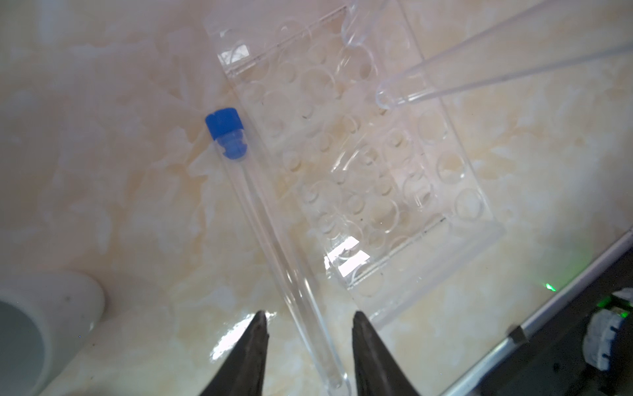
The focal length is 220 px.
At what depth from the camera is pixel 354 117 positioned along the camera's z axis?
124mm

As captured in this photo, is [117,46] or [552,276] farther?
[552,276]

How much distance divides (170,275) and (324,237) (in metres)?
0.083

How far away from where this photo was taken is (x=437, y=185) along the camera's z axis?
0.440 ft

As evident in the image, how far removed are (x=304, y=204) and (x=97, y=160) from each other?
10.4 cm

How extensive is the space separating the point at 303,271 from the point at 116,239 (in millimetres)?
96

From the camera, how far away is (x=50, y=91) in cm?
10.3

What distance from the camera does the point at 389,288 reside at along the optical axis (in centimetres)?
13.4

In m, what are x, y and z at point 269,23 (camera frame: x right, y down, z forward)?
(-0.020, -0.084, 0.115)

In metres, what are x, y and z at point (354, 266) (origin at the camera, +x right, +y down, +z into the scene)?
(0.027, 0.038, 0.130)

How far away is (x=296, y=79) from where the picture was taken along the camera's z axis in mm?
119

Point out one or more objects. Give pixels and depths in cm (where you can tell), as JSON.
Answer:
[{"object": "clear blue-capped tube", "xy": [274, 247]}, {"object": "small white dish", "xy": [51, 318], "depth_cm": 7.8}, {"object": "desk", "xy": [102, 178], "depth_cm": 10.9}, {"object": "clear rack", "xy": [370, 164]}]

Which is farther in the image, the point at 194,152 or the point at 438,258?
the point at 438,258

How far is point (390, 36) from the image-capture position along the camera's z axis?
125 millimetres

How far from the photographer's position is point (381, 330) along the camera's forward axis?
0.135 meters

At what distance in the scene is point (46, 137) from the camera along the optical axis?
10.4 cm

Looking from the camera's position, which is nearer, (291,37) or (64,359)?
(64,359)

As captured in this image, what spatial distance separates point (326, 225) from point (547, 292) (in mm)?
162
